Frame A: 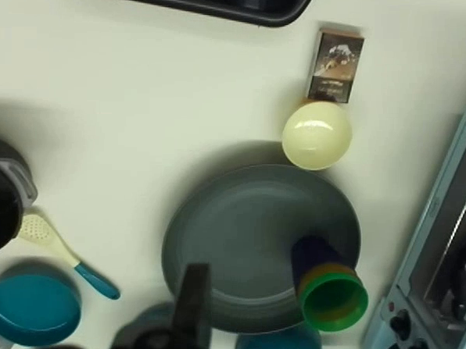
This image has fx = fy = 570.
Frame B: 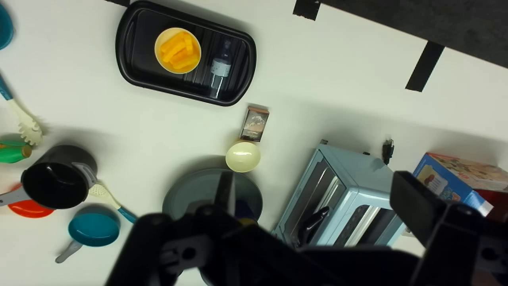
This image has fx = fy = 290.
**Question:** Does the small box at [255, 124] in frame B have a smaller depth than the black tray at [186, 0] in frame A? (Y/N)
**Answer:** N

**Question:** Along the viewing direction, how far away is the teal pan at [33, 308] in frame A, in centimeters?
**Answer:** 72.3 centimeters

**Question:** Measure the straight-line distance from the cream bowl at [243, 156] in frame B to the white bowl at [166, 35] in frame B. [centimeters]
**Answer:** 30.6 centimeters

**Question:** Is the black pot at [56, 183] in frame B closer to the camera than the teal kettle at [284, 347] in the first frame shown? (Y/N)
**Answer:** Y

